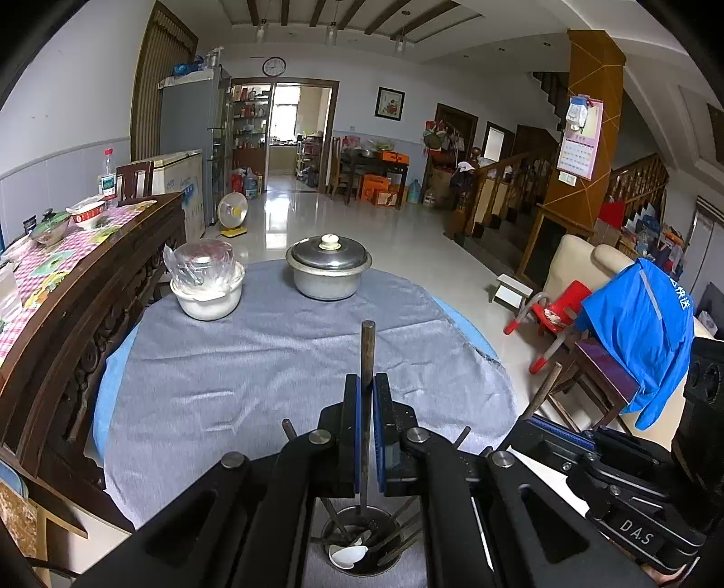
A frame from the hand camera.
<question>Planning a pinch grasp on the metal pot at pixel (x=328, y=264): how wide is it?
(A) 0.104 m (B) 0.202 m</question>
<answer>(B) 0.202 m</answer>
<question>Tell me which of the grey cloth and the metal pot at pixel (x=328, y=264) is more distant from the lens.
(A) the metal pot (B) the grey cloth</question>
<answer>(A) the metal pot</answer>
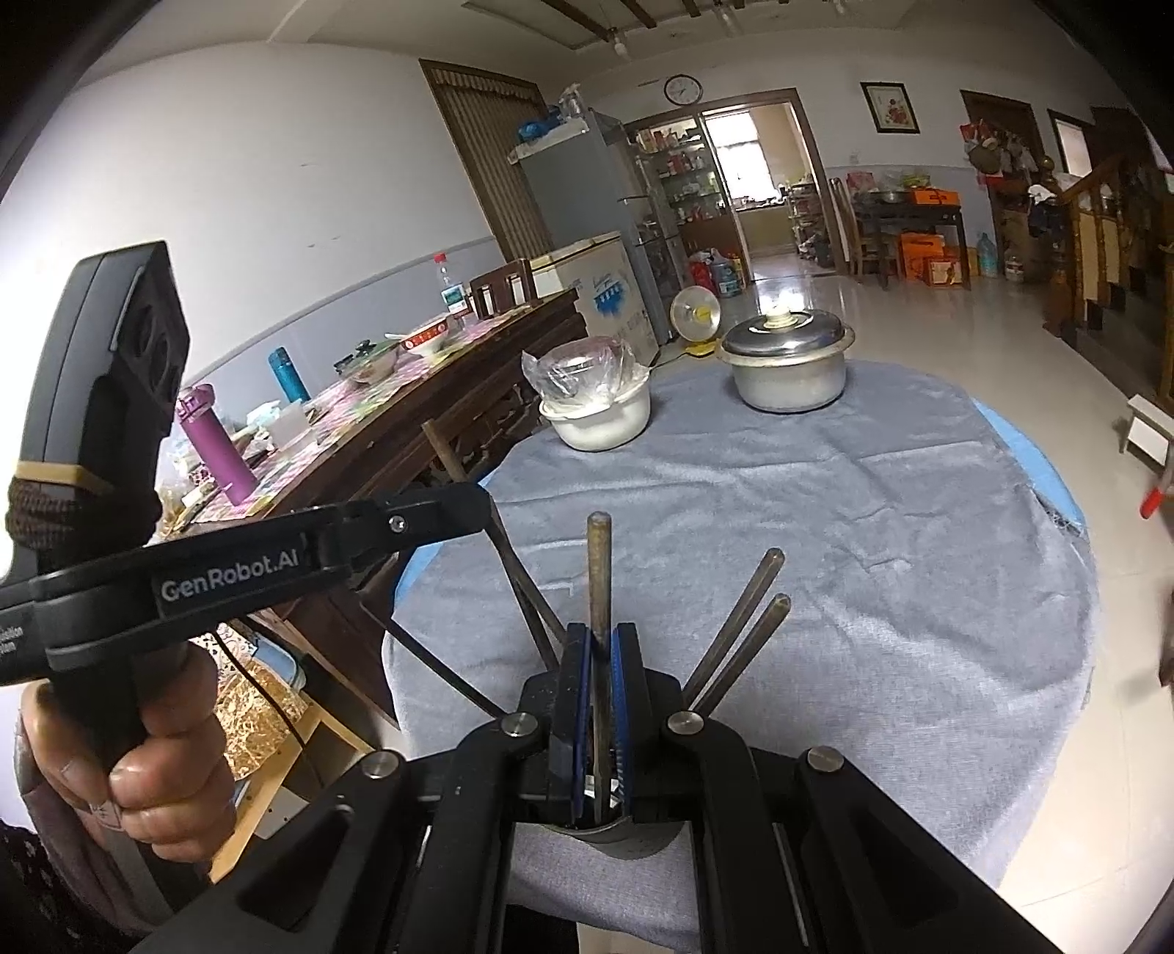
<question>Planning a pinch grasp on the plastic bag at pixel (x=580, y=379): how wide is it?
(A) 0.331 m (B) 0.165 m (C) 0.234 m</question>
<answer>(B) 0.165 m</answer>
